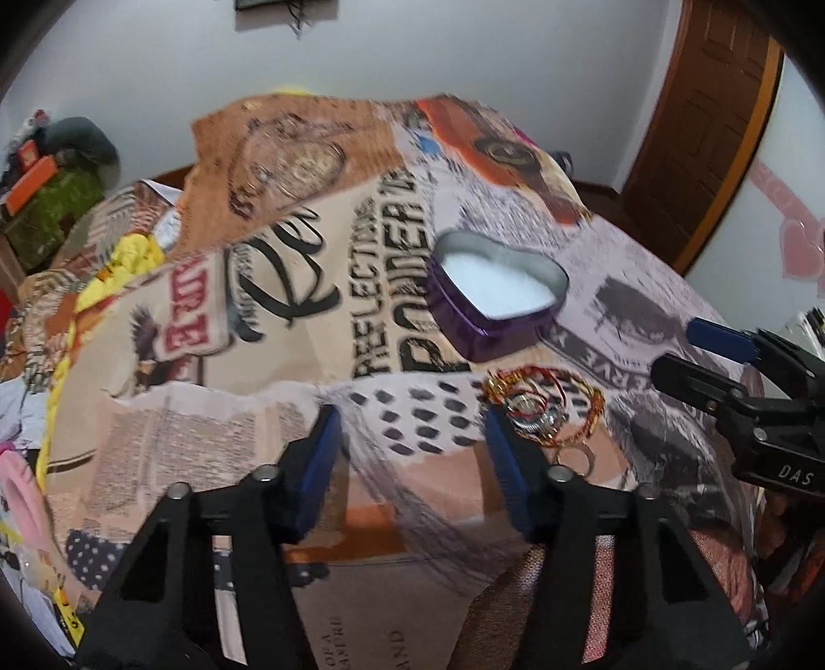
Operator: Judging by the image, how wide do you think the purple heart-shaped box at (482, 338) is?
Options: 8.5 centimetres | 5.9 centimetres
Robot: 8.5 centimetres
